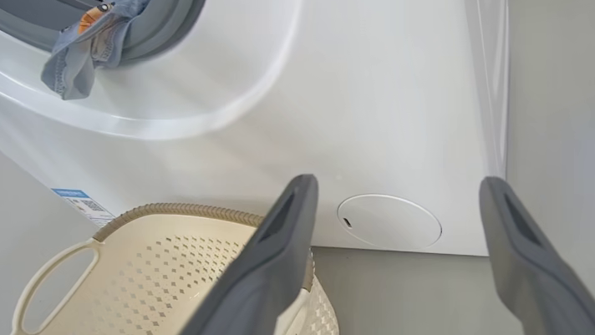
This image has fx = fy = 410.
### Of pixel (2, 122) and pixel (296, 47), which is a longer way from the camera?
Options: pixel (296, 47) | pixel (2, 122)
pixel (2, 122)

### Of pixel (529, 192) and pixel (415, 196), which is a longer way from the camera?
Options: pixel (415, 196) | pixel (529, 192)
pixel (529, 192)

### Of pixel (403, 65) and pixel (126, 114), which is a longer way from the camera?
Options: pixel (403, 65) | pixel (126, 114)
pixel (126, 114)

### What distance is there between pixel (415, 196) and pixel (529, 192)?
Options: 0.378 metres | 0.781 metres | 1.611 metres | 0.183 metres
0.183 metres

### Tell me how far into the scene pixel (558, 165) sits, measured from the camera.
Options: 2.113 metres | 0.962 metres | 0.438 metres
0.438 metres

